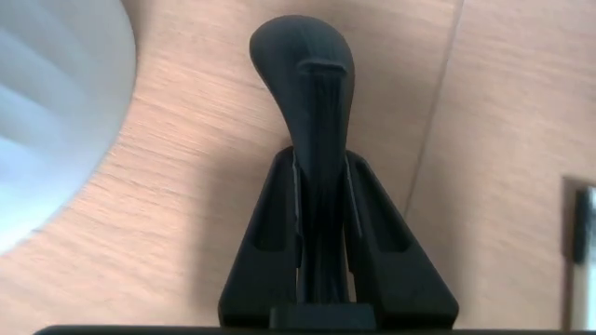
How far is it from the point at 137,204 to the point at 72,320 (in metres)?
0.055

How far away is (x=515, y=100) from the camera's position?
0.174 meters

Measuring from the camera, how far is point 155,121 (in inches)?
6.10

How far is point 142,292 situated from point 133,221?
3.3 centimetres

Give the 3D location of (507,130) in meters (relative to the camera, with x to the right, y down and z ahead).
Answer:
(0.116, -0.020, 0.168)

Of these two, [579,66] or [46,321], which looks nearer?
[46,321]

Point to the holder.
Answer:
(47, 111)

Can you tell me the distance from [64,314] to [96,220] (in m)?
0.042

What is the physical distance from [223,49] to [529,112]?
0.173 metres

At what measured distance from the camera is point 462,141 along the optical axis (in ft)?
0.542

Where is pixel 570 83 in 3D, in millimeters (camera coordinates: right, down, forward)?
(157, -49, 176)

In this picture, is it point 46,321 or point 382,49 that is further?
point 382,49

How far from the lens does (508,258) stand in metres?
0.147

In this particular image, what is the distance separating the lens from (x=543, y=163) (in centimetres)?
16.2

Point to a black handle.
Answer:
(312, 111)

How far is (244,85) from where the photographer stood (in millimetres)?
157

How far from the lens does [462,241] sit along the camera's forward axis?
149 mm

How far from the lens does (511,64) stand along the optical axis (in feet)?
0.596
